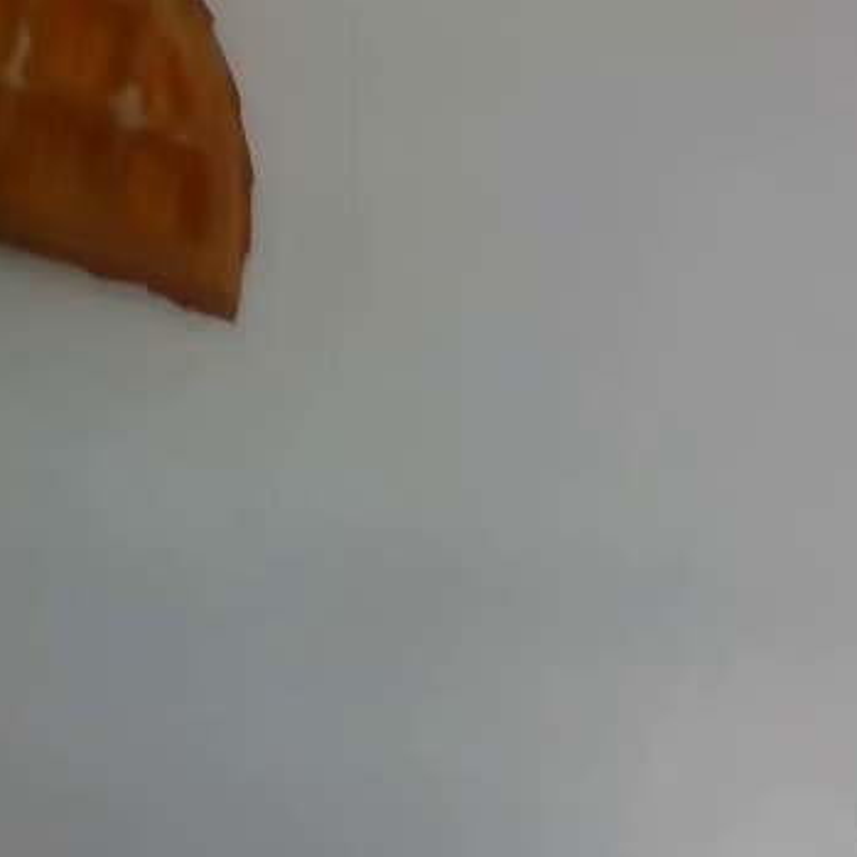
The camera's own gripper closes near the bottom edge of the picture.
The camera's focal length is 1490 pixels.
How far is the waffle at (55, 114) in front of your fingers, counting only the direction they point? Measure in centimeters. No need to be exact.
20
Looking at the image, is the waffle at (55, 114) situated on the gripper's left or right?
left
